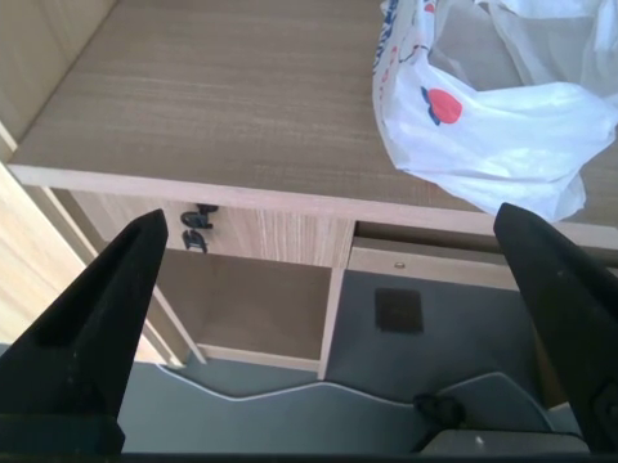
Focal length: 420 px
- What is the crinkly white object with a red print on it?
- A plastic bag
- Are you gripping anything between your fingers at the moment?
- No, my gripper is open and isn't holding anything.
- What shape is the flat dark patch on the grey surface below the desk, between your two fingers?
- Roughly square
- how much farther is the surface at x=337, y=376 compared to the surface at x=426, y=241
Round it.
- roughly 0.54 meters
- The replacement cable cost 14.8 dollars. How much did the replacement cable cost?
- 14.8 dollars
